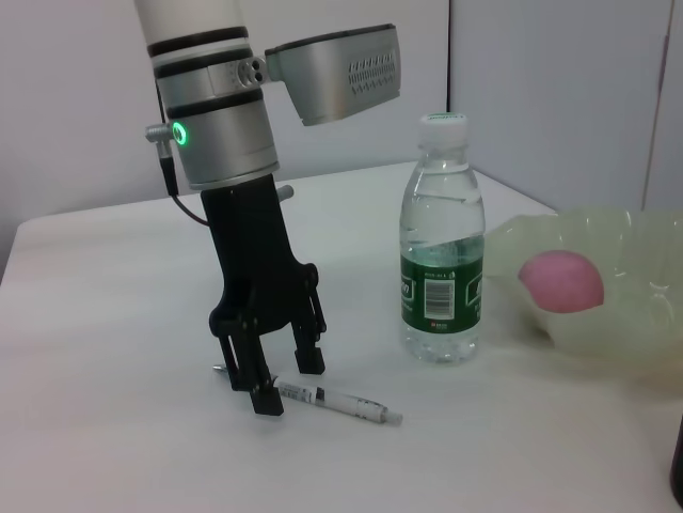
Estimate, in the real 3D scene, the distance from the surface at x=183, y=244 to the pen at x=342, y=402.

~354 millimeters

Determine whether the pen at x=342, y=402 is located at a distance greater than 300 millimeters from the camera. Return a boolean.

true

Estimate the camera's range to the pink peach at x=562, y=280.

~487 millimeters

farther from camera: the surface at x=590, y=242 than the surface at x=183, y=244? Return a boolean.

false

